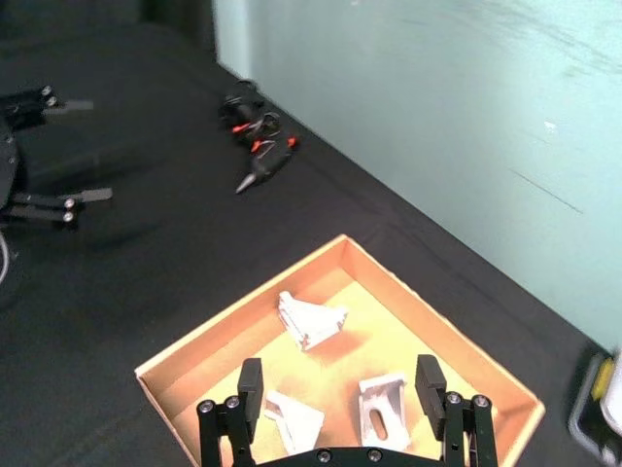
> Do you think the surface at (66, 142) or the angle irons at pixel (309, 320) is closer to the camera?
angle irons at pixel (309, 320)
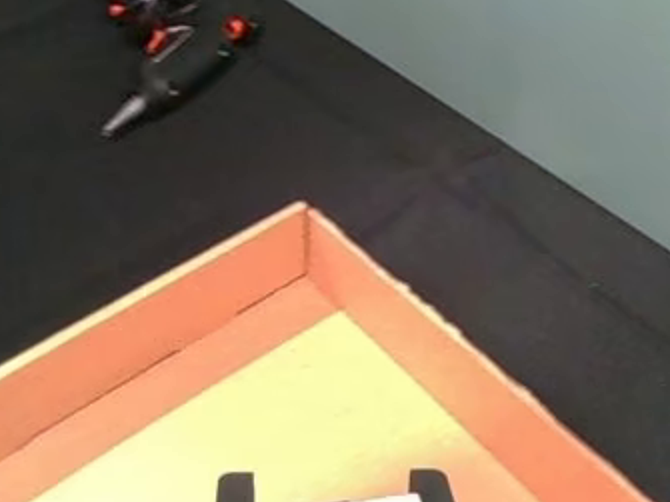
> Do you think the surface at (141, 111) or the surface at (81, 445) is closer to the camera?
surface at (81, 445)
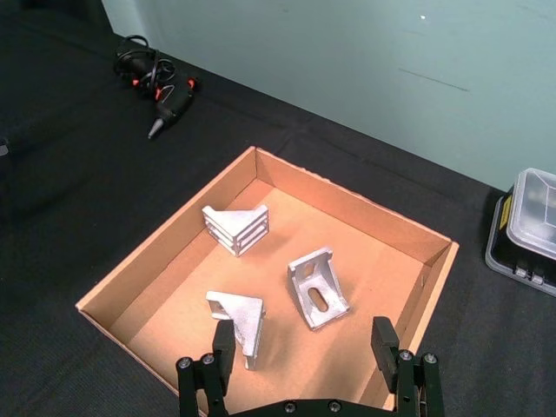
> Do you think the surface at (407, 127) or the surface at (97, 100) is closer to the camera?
surface at (97, 100)
